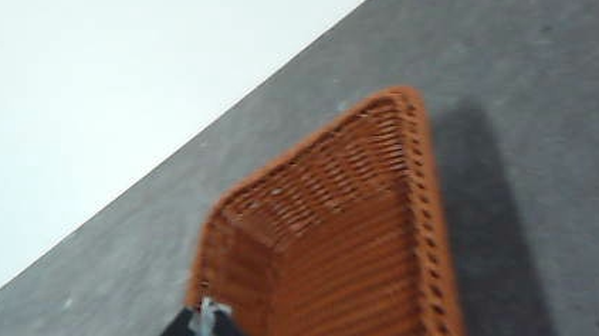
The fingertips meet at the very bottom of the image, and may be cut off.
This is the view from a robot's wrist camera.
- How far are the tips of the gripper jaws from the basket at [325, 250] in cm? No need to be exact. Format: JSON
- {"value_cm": 34}
